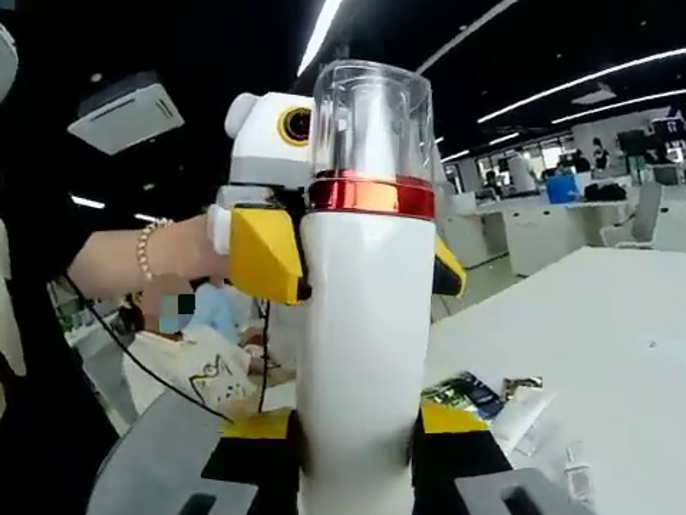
<question>Guess how far the surface at 561,446 is from the lens. Tell me briefly.</question>
<answer>Somewhere near 0.23 meters.</answer>
<question>I need to know: is the surface at 569,148 nearer the camera than the surface at 564,181 is?</question>
<answer>nope</answer>
<question>Guess how far the surface at 418,332 is from the lens. Tell me briefly.</question>
<answer>Somewhere near 0.08 meters.</answer>
